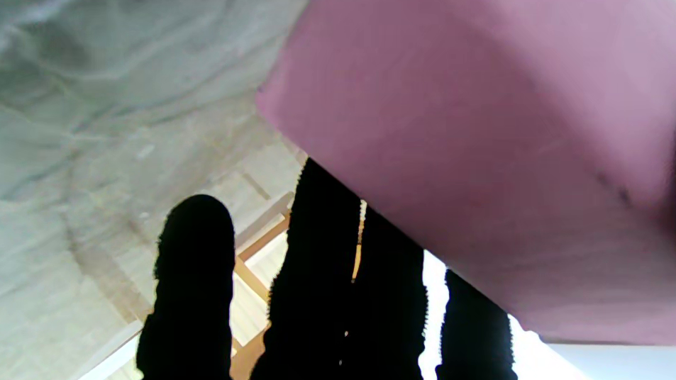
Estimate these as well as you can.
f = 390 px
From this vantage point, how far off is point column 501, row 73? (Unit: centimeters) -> 5.1 cm
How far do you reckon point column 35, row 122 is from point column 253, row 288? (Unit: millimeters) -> 338 mm
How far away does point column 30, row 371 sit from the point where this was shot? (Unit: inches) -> 8.6 in
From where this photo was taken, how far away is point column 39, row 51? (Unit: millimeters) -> 66 mm
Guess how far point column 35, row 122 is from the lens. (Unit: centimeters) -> 7.8 cm
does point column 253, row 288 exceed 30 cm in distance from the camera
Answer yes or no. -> yes
